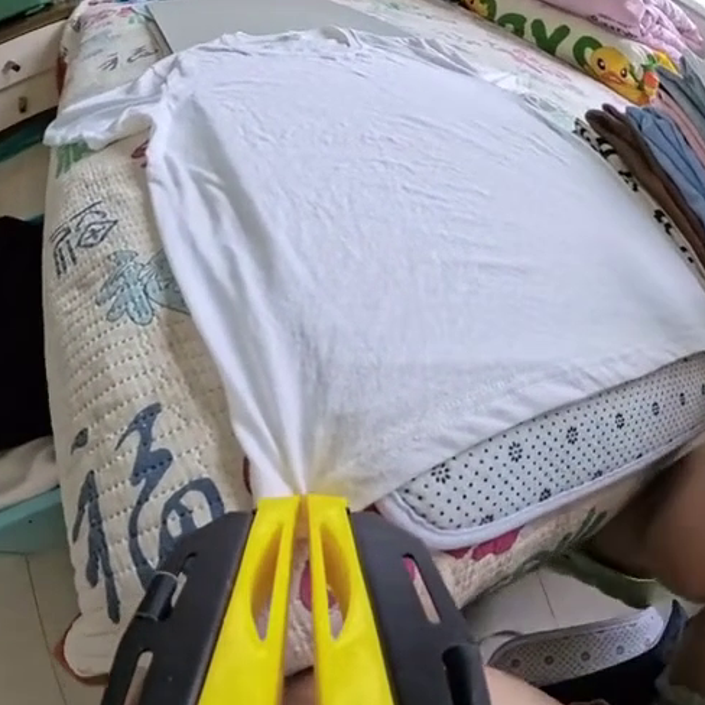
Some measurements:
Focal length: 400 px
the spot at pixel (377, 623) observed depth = 7 cm.
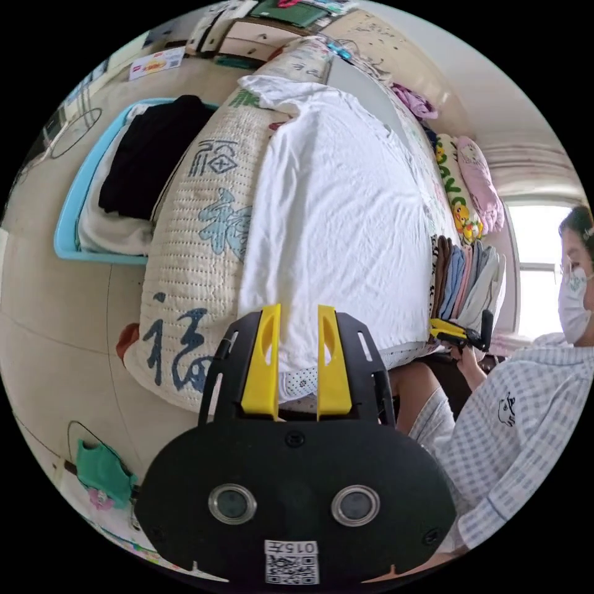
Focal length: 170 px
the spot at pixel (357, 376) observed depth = 7 cm.
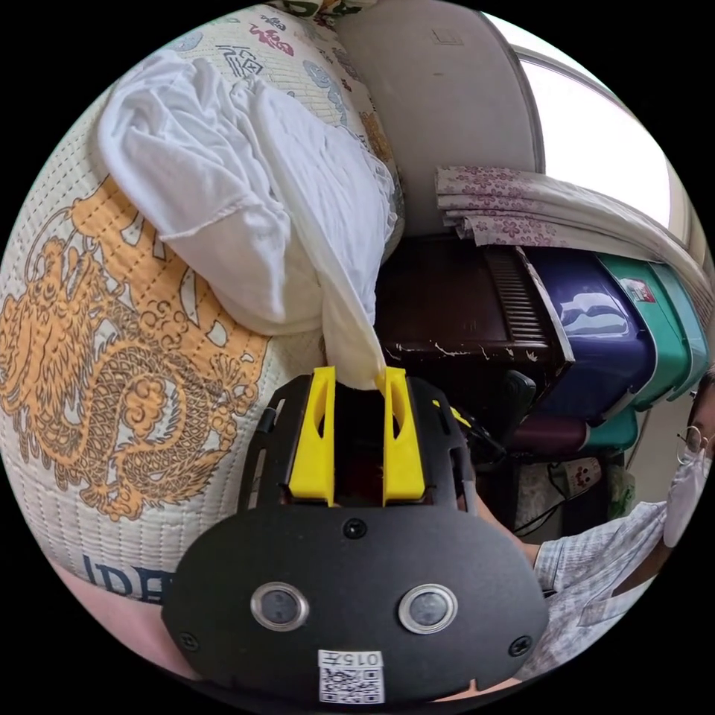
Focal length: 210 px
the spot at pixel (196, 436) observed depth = 9 cm.
